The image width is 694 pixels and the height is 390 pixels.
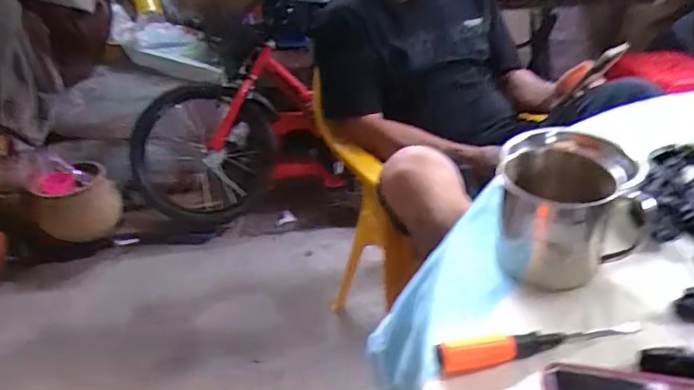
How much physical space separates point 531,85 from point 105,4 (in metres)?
1.171

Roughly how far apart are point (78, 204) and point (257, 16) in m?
0.821

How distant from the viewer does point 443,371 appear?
37.7cm

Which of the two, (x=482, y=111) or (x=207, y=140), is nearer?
(x=482, y=111)

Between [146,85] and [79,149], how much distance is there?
1.015 ft

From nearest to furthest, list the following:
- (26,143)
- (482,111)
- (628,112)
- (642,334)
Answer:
(642,334) < (628,112) < (482,111) < (26,143)

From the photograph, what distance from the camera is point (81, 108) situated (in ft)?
5.542

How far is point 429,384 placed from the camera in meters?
0.375

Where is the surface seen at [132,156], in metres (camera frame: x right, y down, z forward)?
(-0.678, -0.121, 1.719)

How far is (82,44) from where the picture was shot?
4.956 ft

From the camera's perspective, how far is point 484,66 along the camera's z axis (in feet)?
4.076

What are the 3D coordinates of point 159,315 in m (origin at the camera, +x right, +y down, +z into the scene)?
(-0.555, 0.359, 1.604)

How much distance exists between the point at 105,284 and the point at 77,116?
20.83 inches

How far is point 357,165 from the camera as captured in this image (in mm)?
1102

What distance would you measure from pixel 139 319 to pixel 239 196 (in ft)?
1.614

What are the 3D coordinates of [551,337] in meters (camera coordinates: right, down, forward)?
(0.153, 0.107, 0.393)

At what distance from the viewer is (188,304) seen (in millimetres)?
1623

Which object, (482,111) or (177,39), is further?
(177,39)

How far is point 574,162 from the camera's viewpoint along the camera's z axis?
460 mm

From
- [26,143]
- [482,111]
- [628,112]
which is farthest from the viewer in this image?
[26,143]

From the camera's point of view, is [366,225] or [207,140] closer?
[366,225]

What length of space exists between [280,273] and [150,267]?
410 mm

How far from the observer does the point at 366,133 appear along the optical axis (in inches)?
46.44
